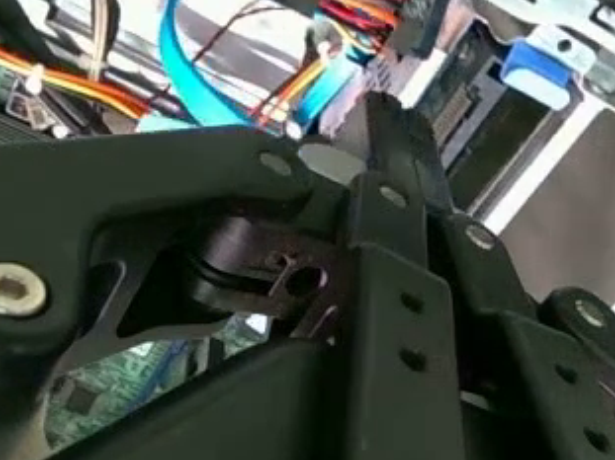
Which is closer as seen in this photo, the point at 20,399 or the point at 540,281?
the point at 20,399

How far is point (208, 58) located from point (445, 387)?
291mm

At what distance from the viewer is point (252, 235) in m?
0.110

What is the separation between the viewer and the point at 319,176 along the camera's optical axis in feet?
0.402

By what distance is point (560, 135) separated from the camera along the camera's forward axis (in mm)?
198

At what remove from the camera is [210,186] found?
0.102 m

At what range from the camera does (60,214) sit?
3.30 inches

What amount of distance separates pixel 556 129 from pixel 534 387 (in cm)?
12.2

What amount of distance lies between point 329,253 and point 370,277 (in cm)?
2.2

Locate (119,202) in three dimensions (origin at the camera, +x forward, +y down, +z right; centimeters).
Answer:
(9.0, -0.3, -2.1)

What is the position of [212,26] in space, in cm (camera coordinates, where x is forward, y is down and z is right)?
(34.3, -9.0, -4.2)

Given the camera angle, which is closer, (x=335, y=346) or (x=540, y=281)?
(x=335, y=346)

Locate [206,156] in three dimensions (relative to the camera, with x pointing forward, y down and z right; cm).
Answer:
(10.7, -1.0, -1.4)

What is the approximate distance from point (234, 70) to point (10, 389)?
11.66 inches

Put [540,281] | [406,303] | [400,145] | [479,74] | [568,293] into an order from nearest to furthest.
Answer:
[406,303] < [568,293] < [400,145] < [479,74] < [540,281]

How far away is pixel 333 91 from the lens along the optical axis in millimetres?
272

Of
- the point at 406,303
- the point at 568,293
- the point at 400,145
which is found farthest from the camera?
the point at 400,145

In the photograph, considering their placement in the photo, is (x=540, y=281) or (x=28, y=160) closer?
(x=28, y=160)

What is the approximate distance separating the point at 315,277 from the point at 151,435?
2.00 inches

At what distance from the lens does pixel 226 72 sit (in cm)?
35.5

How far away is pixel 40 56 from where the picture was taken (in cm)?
24.9

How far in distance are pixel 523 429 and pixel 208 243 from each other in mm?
48

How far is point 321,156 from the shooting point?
0.132 m
